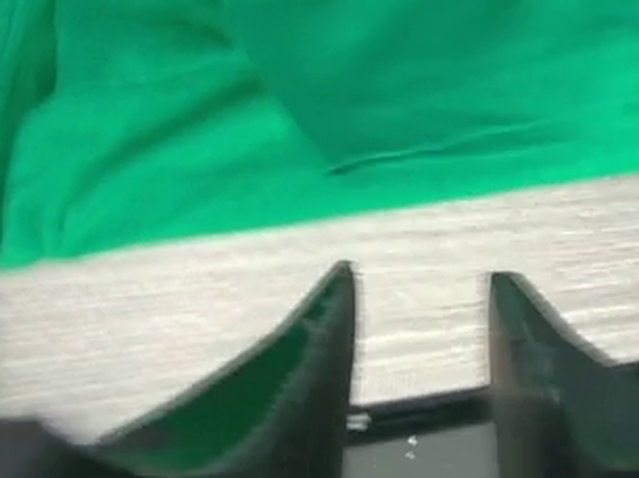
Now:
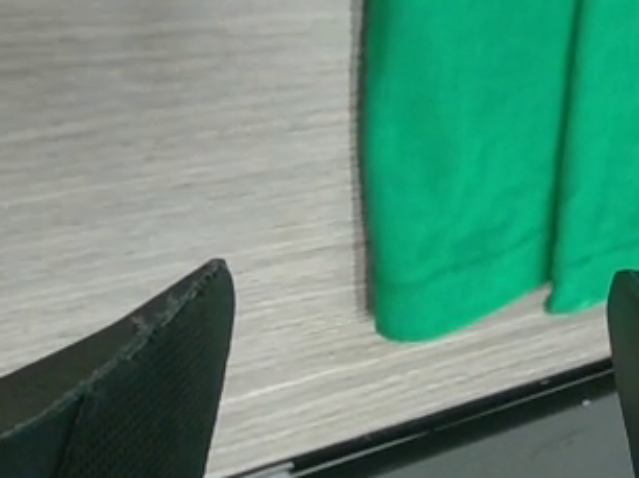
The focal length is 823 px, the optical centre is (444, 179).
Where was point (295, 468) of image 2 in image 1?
[369, 414]
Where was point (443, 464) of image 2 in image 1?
[492, 432]
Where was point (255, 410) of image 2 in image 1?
hidden
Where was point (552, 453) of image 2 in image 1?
hidden
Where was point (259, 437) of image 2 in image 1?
hidden
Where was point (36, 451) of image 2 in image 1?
on the gripper
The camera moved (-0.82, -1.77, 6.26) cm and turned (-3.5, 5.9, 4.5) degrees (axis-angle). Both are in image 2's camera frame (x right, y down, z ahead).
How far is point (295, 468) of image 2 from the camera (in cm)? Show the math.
In image 1: (369, 414)
Lens distortion: small
With the camera's turn undone = (369, 414) rotated by (3.5, -5.9, -4.5) degrees = (301, 372)
Parallax in y = 372 − 468 = -96 px
Pixels from centre = 372 − 179 = 193 px
Depth = (focal length × move down − pixels from centre × move ahead) / parallax = (823 × (-1.77) − 193 × 6.26) / (-96) = (-1456.71 − 1208.18) / (-96) = -2664.89 / (-96) = 27.8 cm
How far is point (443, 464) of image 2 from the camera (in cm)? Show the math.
In image 1: (492, 432)
Lens distortion: small
With the camera's turn undone = (492, 432) rotated by (3.5, -5.9, -4.5) degrees = (425, 376)
Parallax in y = 376 − 464 = -88 px
Pixels from centre = 376 − 179 = 197 px
Depth = (focal length × move down − pixels from centre × move ahead) / parallax = (823 × (-1.77) − 197 × 6.26) / (-88) = (-1456.71 − 1233.22) / (-88) = -2689.93 / (-88) = 30.6 cm
